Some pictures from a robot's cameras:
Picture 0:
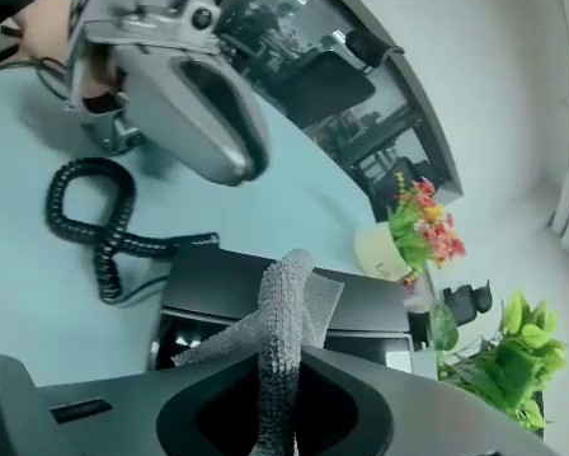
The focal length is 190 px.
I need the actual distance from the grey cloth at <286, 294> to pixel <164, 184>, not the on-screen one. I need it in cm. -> 16.9 cm
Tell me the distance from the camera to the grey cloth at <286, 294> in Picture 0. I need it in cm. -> 8.1 cm
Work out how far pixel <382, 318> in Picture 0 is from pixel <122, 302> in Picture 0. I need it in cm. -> 19.7 cm
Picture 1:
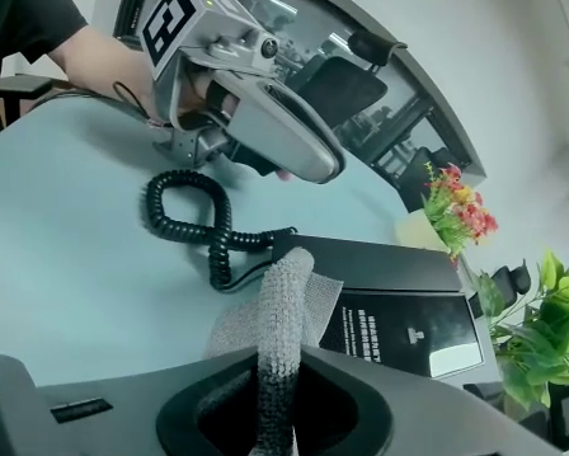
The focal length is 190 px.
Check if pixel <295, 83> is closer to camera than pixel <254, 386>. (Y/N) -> N
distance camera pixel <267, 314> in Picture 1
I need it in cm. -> 7.9 cm
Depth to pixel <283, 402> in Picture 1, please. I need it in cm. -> 6.2 cm
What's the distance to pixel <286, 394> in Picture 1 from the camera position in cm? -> 6.4 cm
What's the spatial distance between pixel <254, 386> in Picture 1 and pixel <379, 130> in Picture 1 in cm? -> 241.7 cm
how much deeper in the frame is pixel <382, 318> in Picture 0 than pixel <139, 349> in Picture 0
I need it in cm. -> 4.5 cm
